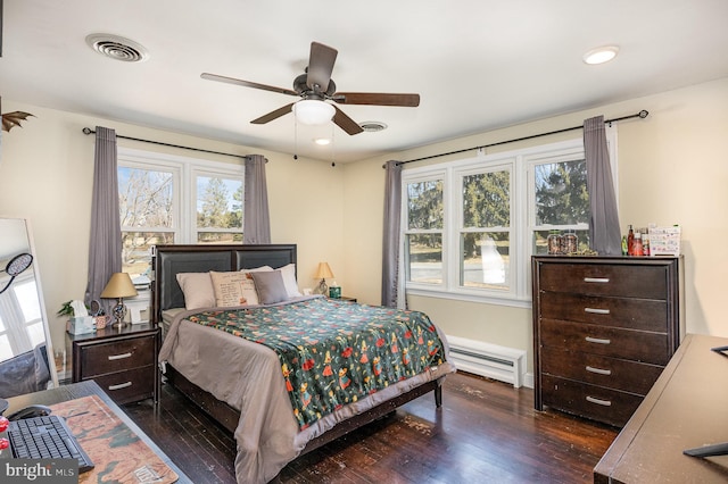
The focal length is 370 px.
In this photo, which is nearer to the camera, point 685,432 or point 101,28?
point 685,432

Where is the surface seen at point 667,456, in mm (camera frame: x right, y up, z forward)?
(683, -483, 838)

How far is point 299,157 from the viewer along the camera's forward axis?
5086mm

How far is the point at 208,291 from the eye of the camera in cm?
360

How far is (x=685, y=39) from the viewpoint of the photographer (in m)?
2.19

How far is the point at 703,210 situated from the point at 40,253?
17.7 feet

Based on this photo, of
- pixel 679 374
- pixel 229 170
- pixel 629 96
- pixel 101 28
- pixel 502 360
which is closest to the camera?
pixel 679 374

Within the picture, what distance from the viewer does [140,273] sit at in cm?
381

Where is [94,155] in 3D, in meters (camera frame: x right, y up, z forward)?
(-2.46, 0.80, 3.41)

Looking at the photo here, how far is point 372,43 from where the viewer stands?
87.6 inches

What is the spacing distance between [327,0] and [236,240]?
3.23 metres

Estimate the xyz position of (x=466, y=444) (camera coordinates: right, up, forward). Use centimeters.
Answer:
(71, -141, 258)

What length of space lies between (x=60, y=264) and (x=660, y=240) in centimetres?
495

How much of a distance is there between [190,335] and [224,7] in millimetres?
2287

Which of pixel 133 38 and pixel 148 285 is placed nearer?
pixel 133 38

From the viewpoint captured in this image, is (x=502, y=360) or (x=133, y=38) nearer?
(x=133, y=38)

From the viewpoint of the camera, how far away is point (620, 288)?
2.75 m

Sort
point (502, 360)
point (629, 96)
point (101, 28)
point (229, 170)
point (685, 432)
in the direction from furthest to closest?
point (229, 170), point (502, 360), point (629, 96), point (101, 28), point (685, 432)

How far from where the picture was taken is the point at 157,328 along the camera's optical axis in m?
3.26

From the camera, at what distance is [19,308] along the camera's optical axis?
2.10 meters

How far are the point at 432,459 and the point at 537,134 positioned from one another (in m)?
3.02

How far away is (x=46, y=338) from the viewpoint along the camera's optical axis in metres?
2.51

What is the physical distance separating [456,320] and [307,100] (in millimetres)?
3101
